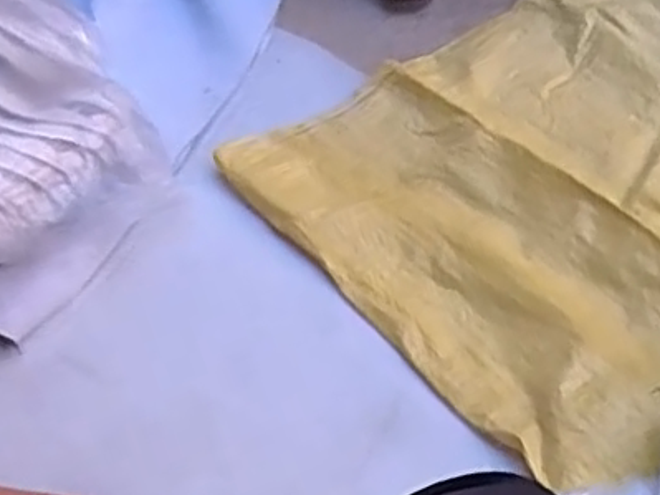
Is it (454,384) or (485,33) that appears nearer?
(454,384)

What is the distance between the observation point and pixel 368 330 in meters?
1.017

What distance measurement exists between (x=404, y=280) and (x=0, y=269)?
47.4cm

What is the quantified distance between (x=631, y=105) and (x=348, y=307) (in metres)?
0.461

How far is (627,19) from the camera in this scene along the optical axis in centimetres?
127.2

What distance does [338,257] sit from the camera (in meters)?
1.084

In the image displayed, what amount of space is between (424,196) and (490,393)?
28.2cm

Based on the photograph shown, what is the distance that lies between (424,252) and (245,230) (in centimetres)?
21.5

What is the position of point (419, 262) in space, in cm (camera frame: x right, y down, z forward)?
(10.3, 1.7, 105.8)

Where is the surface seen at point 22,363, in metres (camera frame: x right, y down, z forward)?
(-0.350, 0.133, 1.104)

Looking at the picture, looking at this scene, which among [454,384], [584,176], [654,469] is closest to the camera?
[654,469]

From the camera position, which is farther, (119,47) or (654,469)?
(119,47)

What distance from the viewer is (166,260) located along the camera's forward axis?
1104mm

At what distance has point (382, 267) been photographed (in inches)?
41.98

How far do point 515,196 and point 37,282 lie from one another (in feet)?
1.881

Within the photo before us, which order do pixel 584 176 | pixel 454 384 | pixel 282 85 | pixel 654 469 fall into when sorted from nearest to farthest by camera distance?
pixel 654 469, pixel 454 384, pixel 584 176, pixel 282 85

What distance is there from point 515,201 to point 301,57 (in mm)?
423

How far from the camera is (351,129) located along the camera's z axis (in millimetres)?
1218

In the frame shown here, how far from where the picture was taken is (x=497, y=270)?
1018 millimetres

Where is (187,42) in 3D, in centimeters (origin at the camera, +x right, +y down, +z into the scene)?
(-20.2, -29.5, 137.5)

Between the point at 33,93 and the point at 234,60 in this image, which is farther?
the point at 234,60

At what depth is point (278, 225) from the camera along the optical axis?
3.642ft

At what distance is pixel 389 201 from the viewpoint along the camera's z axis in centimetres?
112.3
